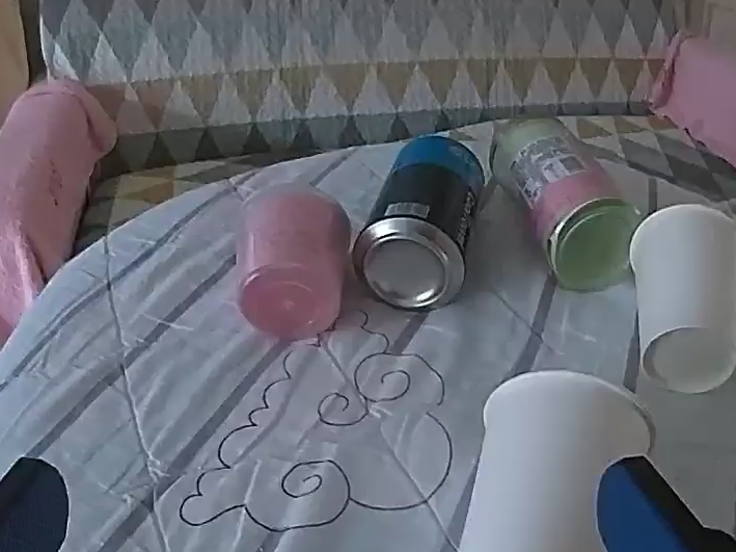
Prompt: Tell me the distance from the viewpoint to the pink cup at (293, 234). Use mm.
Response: approx. 333 mm

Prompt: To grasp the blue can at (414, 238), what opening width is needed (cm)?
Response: approx. 5.5 cm

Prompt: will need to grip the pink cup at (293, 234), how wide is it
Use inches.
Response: approx. 2.2 in

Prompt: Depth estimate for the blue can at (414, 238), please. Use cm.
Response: approx. 33.5 cm

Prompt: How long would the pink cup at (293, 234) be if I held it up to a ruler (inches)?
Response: approx. 3.4 in

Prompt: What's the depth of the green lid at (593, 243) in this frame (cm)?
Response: approx. 35.0 cm

